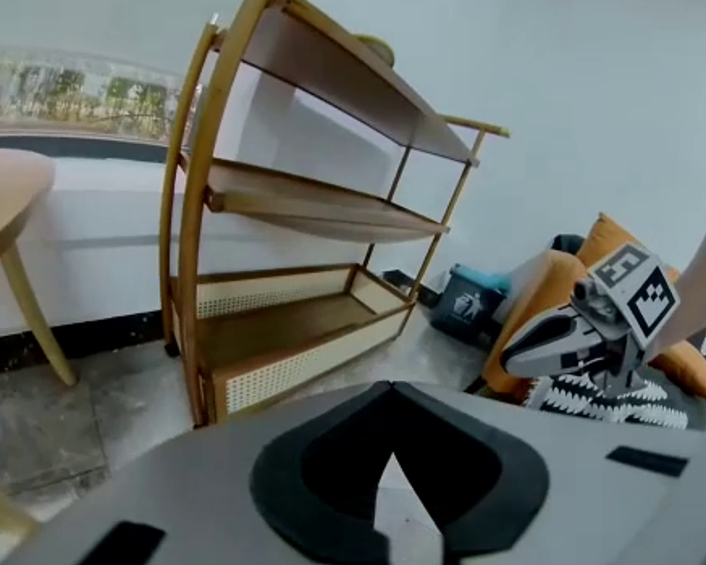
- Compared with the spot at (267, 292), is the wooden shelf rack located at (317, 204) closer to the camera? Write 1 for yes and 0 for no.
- 1
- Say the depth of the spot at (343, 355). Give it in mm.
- about 630 millimeters
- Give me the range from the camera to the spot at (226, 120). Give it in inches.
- about 16 inches
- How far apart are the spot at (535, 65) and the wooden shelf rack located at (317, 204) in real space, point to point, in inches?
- about 56 inches
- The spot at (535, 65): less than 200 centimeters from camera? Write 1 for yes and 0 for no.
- 1
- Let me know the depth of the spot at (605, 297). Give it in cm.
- about 17 centimeters
